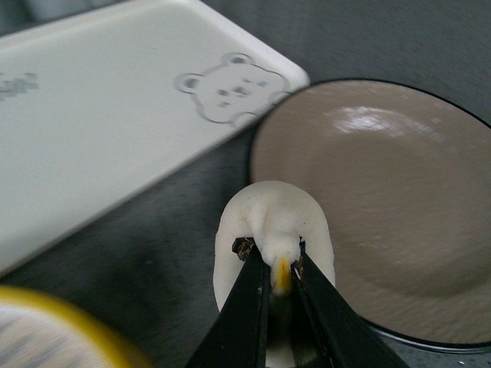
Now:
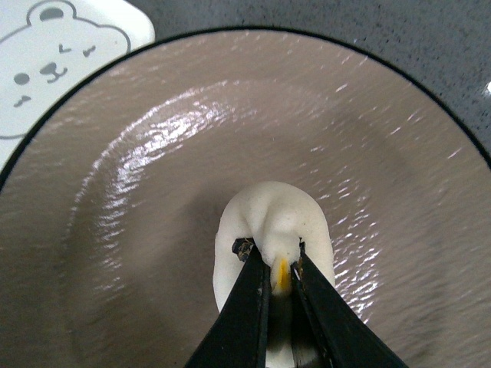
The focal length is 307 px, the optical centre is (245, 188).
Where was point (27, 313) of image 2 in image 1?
hidden
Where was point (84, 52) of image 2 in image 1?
[260, 84]
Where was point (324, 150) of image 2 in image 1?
[422, 153]
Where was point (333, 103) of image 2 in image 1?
[429, 128]
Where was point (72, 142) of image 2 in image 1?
[288, 120]
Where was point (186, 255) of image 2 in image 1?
[341, 192]
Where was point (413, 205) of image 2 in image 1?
[480, 187]
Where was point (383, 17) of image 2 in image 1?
[452, 92]
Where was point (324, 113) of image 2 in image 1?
[424, 133]
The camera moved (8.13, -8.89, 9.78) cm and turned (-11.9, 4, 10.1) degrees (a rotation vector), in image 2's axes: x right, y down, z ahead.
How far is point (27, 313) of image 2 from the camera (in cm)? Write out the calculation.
In image 1: hidden, so can't triangulate
Estimated depth: about 11.3 cm
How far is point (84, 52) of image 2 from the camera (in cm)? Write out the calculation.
In image 1: (260, 84)
Lens distortion: small
With the camera's turn undone = (260, 84) rotated by (11.9, -4, -10.1) degrees = (213, 7)
Disparity in x = 213 - 84 = 129 px
Pixels from centre = 213 - 245 = -32 px
Depth = (focal length * move right - pixels from centre * move ahead) / disparity = (307 * 8.13 - (-32) * 9.78) / 129 = (2495.91 - (-312.96)) / 129 = 2808.87 / 129 = 21.8 cm
